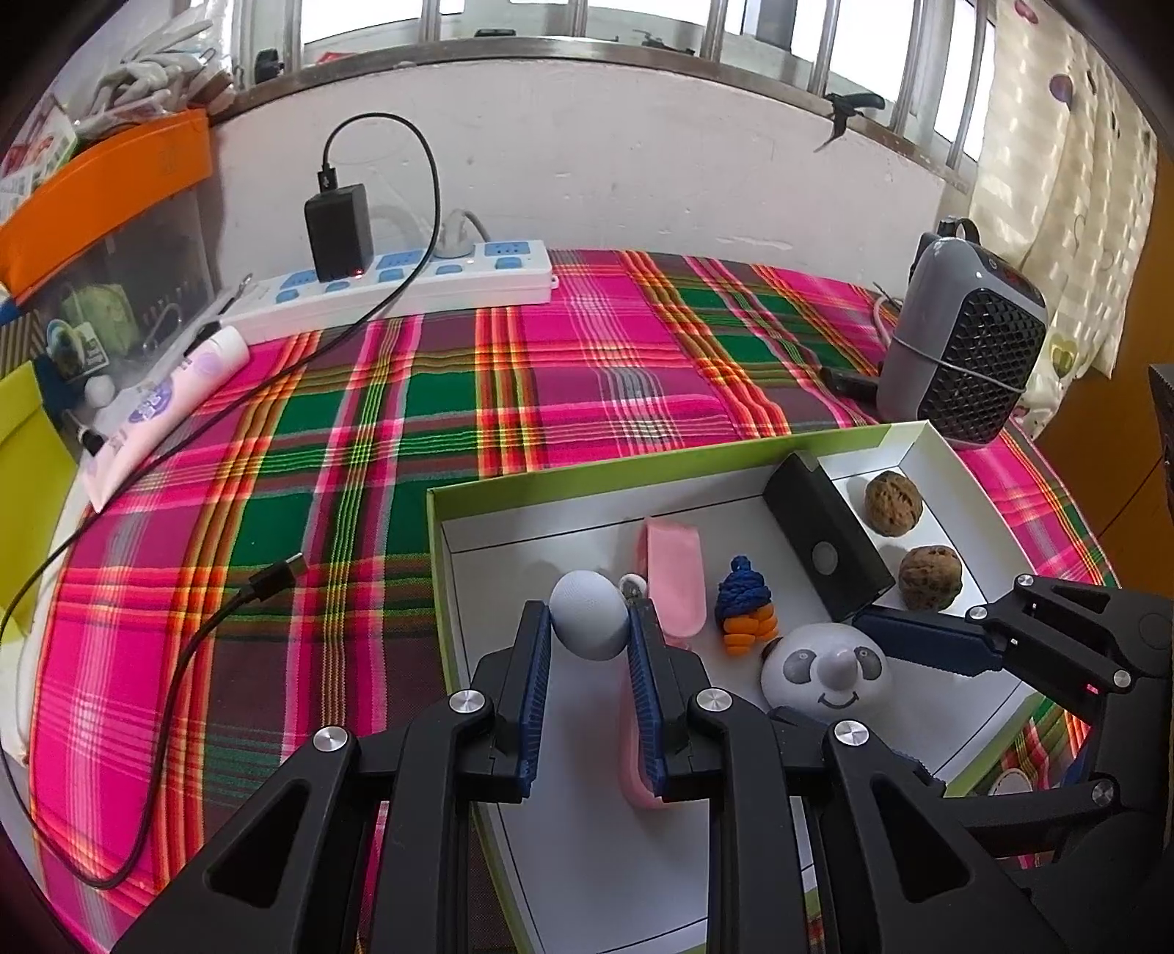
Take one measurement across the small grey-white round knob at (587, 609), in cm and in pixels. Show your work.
Actual span ~ 2.5 cm
Opposite edges: (578, 570), (601, 661)
Apparent span = sqrt((601 - 578)**2 + (661 - 570)**2) = 94 px
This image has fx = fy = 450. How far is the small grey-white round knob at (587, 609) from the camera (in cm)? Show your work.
Distance = focal length * actual span / apparent span = 450 * 2.5 / 94 = 12.0 cm
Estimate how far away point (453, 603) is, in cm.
13.6
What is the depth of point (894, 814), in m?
0.05
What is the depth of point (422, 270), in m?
0.27
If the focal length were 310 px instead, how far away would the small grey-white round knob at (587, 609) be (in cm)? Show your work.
Distance = focal length * actual span / apparent span = 310 * 2.5 / 94 = 8.2 cm
